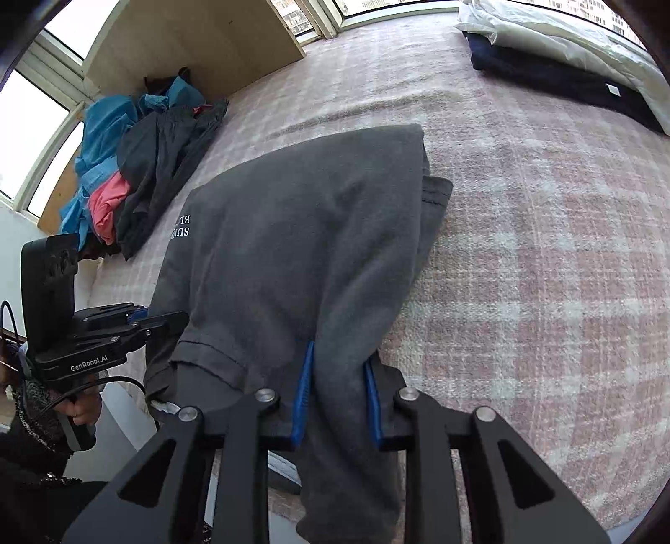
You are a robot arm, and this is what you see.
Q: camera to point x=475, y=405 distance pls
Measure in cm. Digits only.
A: 10.4
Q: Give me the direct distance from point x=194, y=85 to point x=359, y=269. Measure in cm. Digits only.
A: 61.5
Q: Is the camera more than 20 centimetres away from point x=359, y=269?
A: no
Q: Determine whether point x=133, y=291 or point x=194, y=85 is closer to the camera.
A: point x=133, y=291
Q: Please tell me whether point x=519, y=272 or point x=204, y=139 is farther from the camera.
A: point x=204, y=139
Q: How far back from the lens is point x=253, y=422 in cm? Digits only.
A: 6.7
